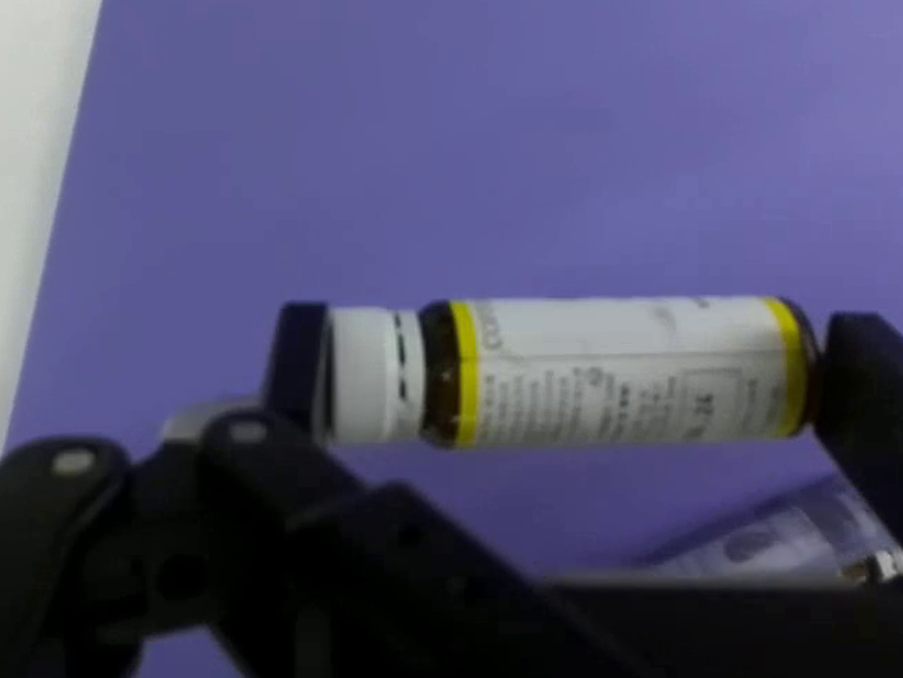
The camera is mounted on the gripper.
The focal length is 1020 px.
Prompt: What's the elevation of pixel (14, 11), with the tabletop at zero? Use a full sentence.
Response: Relative to the tabletop, the height of pixel (14, 11) is 0.000 m.

